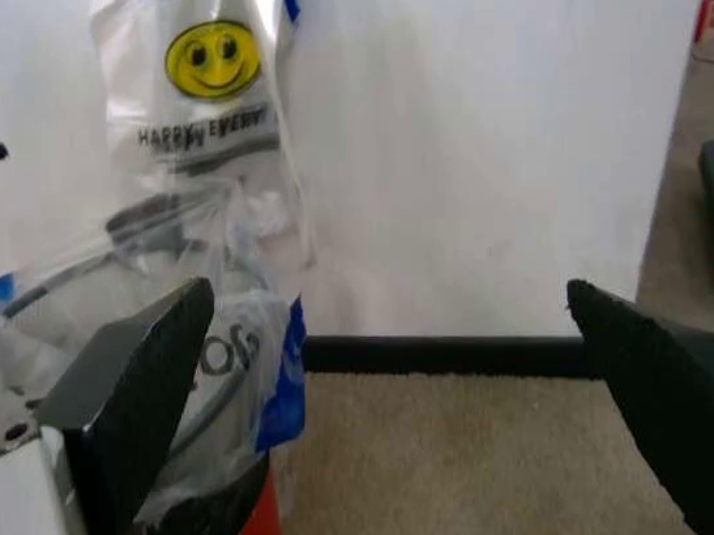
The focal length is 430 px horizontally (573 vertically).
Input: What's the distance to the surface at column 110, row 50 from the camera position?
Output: Estimated at 48.0 cm.
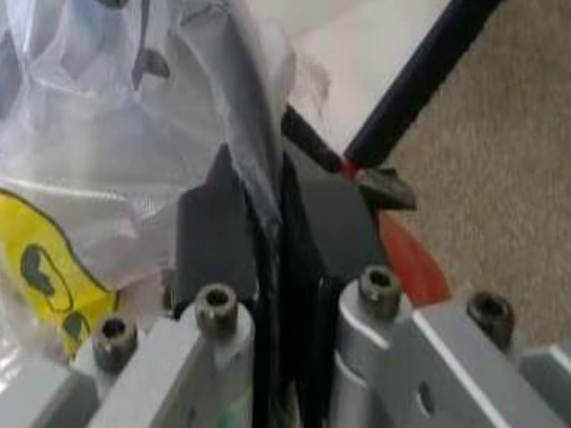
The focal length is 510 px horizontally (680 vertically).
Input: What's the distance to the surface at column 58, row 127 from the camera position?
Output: Estimated at 14.3 cm.
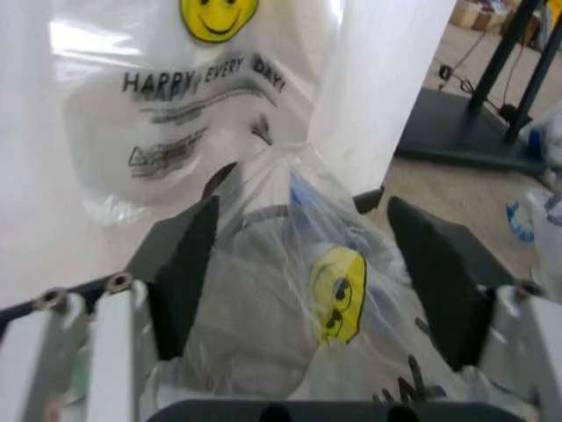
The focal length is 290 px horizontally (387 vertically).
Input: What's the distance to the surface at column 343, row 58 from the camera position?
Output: Estimated at 46.7 cm.
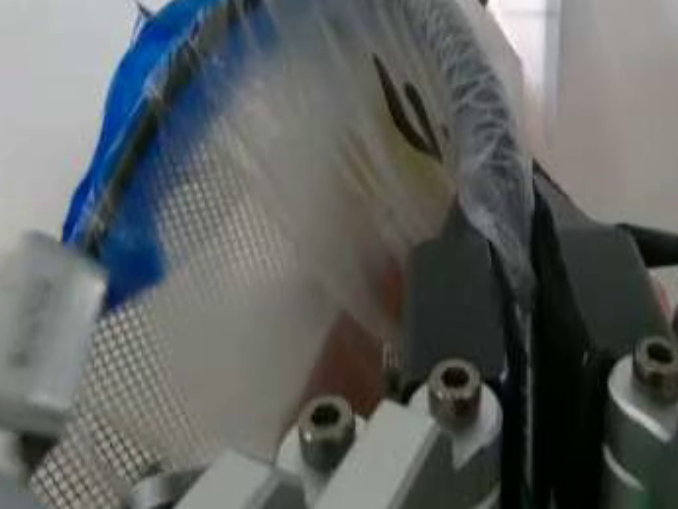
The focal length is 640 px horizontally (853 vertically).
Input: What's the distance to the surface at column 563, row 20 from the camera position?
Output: Estimated at 42.1 cm.
